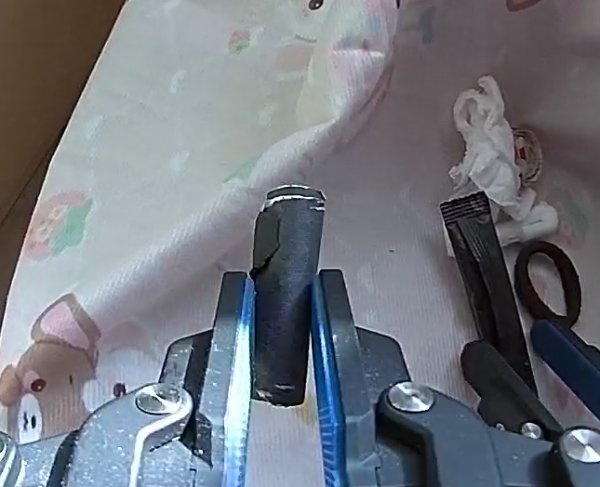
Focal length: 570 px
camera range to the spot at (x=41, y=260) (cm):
19
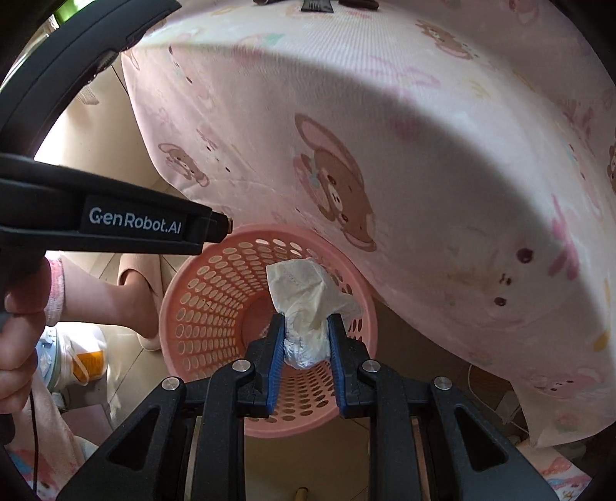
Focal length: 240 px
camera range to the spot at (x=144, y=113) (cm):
19
